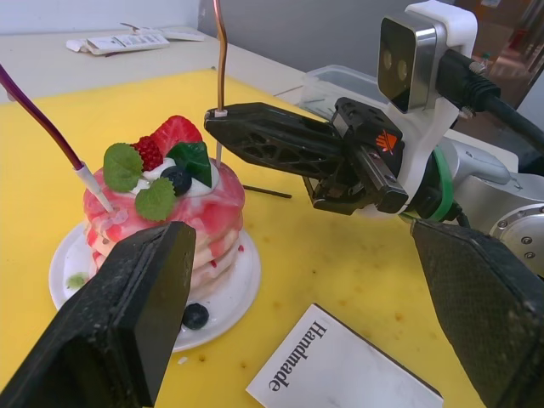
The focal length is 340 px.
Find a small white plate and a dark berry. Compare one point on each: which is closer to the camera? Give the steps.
Small white plate: pixel (233, 295), depth: about 19.2 cm
Dark berry: pixel (195, 314), depth: about 17.1 cm
Compare the depths: 17.1 < 19.2
Closer to the camera: dark berry
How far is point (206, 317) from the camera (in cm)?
17.4
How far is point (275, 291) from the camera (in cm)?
21.3
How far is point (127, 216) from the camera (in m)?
0.15
